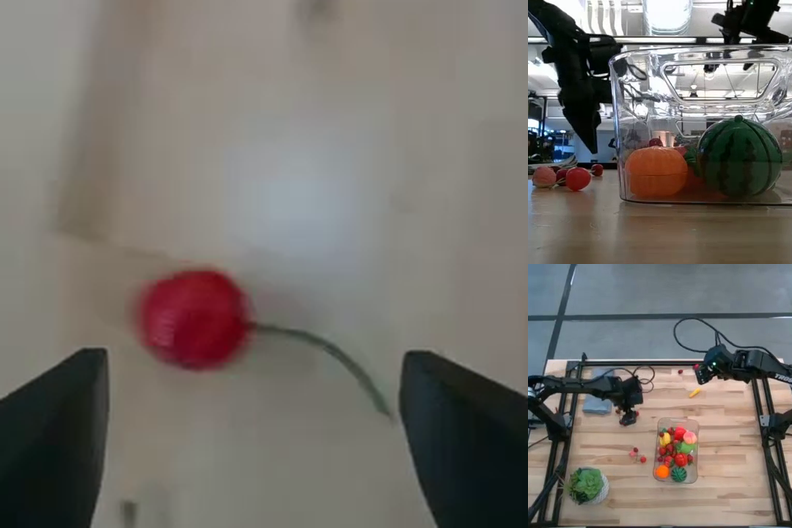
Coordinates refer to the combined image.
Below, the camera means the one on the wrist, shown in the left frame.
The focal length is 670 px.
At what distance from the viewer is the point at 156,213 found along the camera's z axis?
0.150 metres

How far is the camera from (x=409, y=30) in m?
0.160

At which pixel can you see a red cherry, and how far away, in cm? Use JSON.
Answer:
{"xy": [197, 315], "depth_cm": 13.6}

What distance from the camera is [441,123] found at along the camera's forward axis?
0.534 ft

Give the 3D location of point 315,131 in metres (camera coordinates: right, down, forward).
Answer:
(0.011, -0.031, 0.157)

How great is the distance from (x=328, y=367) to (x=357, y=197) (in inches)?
1.58

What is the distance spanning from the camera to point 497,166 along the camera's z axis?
166mm

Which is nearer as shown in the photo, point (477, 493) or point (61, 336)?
point (477, 493)

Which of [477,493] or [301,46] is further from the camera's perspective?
[301,46]

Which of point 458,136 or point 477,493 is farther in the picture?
point 458,136

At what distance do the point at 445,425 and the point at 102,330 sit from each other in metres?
0.083

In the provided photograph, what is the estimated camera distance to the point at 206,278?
0.138m

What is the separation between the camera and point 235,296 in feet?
0.455

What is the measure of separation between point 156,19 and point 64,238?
0.053 m

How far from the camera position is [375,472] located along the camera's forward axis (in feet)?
0.535

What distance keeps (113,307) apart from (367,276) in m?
0.060

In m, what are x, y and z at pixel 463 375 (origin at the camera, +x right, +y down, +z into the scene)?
(0.028, 0.016, 0.098)

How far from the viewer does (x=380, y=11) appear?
0.159 meters
